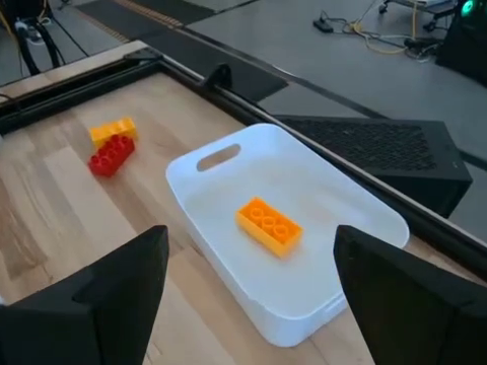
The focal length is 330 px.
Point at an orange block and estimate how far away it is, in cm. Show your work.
Position in the image: (272, 228)
Edge pixels: (245, 207), (294, 245)
Size in the image = sqrt((294 - 245)**2 + (245 - 207)**2) = 62 px
Real size ~ 6.8 cm
Depth = focal length * real size / size in the image = 330 * 6.8 / 62 = 36.2 cm
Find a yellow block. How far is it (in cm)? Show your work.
Position in the image: (121, 127)
Edge pixels: (91, 138), (135, 127)
Size in the image = sqrt((135 - 91)**2 + (138 - 127)**2) = 45 px
Real size ~ 6.3 cm
Depth = focal length * real size / size in the image = 330 * 6.3 / 45 = 46.2 cm
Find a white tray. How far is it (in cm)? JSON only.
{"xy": [288, 293], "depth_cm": 30.7}
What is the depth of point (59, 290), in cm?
6.2
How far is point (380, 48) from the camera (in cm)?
256.1
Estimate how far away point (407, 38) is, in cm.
263.5
